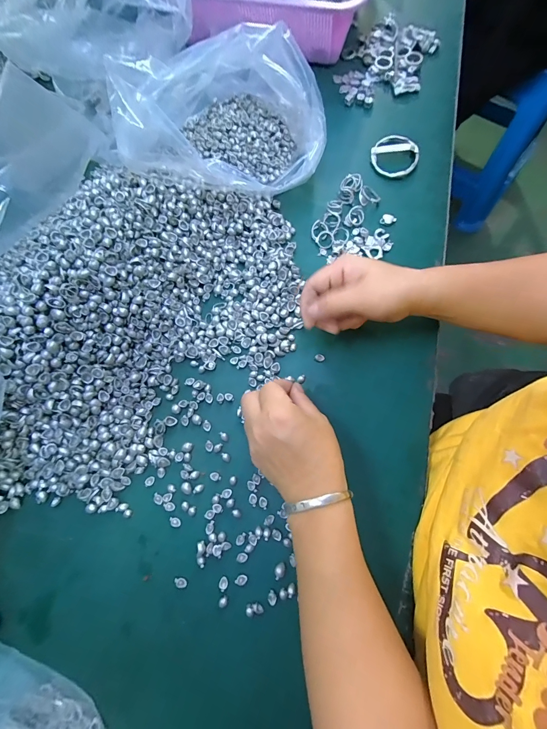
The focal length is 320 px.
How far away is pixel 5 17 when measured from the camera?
370 mm

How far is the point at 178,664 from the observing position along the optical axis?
27.7 cm

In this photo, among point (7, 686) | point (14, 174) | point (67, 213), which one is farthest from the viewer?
point (14, 174)

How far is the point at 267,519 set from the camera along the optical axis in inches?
11.79

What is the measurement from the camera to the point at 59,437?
1.018 ft

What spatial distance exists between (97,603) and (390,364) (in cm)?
36.3

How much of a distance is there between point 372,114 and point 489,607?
54.5 centimetres

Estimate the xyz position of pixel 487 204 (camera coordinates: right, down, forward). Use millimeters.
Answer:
(726, -543, 1069)

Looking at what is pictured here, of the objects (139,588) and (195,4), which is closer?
(139,588)

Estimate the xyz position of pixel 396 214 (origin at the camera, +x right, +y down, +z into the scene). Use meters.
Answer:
(0.151, -0.183, 0.385)

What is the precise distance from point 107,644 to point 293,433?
256mm

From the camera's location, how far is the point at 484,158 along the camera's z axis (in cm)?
123.6

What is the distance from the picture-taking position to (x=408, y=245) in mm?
376

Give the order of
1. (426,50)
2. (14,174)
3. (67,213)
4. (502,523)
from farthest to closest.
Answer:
(426,50) > (14,174) > (67,213) > (502,523)

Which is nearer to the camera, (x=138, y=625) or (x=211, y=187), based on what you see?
(x=138, y=625)

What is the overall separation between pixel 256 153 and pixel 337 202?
11.9 centimetres

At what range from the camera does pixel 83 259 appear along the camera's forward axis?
0.324 meters

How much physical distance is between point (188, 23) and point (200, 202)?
245mm

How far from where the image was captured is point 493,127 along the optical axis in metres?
1.108

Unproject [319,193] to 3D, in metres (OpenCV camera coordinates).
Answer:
(0.060, -0.220, 0.404)

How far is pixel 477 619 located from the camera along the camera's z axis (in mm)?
178

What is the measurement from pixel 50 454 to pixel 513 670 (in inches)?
14.68
